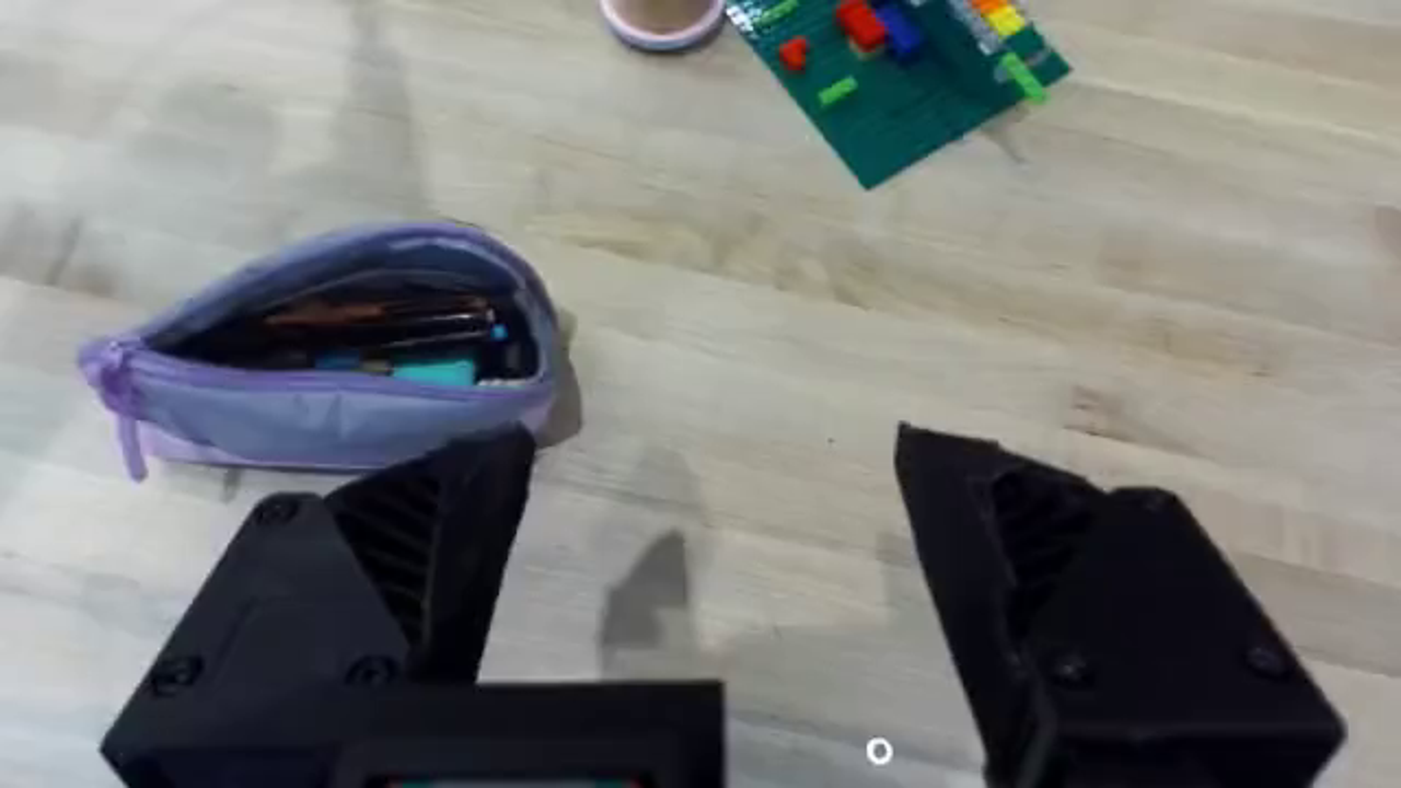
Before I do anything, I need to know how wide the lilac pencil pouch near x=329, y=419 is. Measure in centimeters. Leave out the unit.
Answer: 10.4
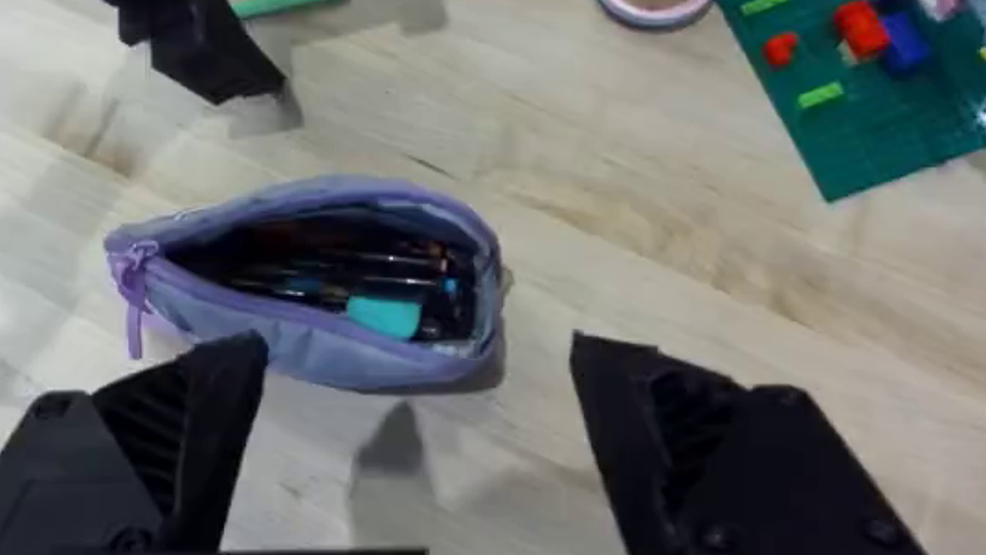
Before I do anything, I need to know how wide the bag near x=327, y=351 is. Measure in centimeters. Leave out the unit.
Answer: 9.7
